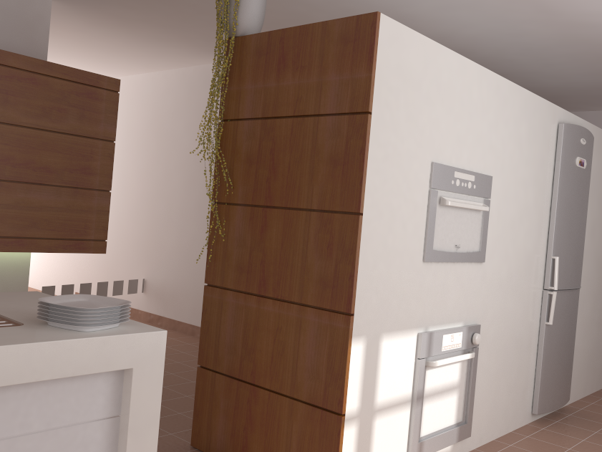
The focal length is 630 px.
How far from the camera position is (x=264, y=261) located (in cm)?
284

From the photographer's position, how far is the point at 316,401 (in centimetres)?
261

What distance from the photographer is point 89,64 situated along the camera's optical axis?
20.6ft

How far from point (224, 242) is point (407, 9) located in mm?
1957

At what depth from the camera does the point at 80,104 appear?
4.14 metres

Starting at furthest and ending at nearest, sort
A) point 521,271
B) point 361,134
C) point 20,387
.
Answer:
point 521,271 → point 361,134 → point 20,387

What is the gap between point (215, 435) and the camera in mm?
2997

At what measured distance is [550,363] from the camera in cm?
406

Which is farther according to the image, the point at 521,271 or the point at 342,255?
the point at 521,271

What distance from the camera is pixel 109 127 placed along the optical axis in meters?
4.31

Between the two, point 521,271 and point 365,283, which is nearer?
point 365,283

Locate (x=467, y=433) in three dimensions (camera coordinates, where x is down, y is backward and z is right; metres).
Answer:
(1.08, -3.31, 0.86)

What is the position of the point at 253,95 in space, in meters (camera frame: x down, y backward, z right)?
(-0.60, -2.94, -0.22)

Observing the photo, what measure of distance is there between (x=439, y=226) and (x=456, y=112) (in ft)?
1.81

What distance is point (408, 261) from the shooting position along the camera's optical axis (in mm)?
2798

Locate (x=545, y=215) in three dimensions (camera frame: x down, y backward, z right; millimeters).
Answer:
(-67, -3952, 1518)

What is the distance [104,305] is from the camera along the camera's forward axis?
1883mm

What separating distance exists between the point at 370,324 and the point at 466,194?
3.06 feet

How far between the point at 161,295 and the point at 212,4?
3019 mm

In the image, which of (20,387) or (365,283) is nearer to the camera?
(20,387)

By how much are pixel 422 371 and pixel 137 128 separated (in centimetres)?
458

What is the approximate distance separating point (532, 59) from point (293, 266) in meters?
3.07

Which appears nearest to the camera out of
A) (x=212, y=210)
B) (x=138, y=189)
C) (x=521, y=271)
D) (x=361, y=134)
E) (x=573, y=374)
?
(x=361, y=134)
